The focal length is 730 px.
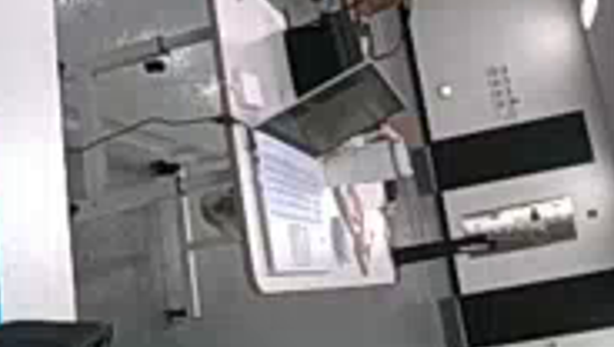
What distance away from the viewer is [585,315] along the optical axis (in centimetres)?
842.9

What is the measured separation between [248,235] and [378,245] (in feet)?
3.127

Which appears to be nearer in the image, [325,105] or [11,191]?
[11,191]

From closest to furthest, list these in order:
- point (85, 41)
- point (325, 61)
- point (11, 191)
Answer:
point (11, 191)
point (325, 61)
point (85, 41)

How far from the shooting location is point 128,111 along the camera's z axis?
93.91 inches

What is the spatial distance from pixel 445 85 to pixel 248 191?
23.471ft

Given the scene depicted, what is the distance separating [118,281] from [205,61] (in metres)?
1.222

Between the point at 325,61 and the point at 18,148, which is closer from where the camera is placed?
the point at 18,148

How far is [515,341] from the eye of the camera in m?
8.601

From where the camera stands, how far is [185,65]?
9.388 feet

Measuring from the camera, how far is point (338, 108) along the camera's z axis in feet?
4.316

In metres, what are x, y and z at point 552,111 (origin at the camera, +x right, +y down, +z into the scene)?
(2.749, -0.689, 7.868)

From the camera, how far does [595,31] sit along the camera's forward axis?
7.862 meters

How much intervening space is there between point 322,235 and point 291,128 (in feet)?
0.990

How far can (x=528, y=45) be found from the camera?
7825 millimetres

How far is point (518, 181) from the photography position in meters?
8.131

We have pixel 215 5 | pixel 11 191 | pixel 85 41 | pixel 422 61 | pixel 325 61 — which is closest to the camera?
pixel 11 191

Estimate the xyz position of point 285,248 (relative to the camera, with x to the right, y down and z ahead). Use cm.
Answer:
(-3.4, 12.7, 126.6)

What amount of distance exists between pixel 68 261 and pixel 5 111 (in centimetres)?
12.6

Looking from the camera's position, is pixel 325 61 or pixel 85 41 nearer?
pixel 325 61

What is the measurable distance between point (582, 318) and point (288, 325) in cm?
605.5

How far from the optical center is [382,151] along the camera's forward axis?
1.634 metres

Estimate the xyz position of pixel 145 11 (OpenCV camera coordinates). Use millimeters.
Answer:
(-570, -580, 2604)
